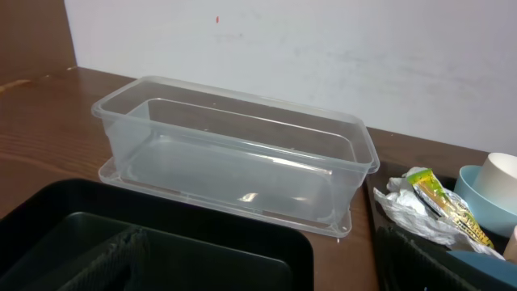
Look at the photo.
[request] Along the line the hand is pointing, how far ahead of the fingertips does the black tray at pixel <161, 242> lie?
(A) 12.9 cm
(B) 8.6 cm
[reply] A
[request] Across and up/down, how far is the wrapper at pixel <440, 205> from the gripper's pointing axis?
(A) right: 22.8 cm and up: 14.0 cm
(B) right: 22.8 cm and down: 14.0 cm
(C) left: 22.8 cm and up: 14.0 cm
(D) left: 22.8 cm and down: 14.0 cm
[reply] B
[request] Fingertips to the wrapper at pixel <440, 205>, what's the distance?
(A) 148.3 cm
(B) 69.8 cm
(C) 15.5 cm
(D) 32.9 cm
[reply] D
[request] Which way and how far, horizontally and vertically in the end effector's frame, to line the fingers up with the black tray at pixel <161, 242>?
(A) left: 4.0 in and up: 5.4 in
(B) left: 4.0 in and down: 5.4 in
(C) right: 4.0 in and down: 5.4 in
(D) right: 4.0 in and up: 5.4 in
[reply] B
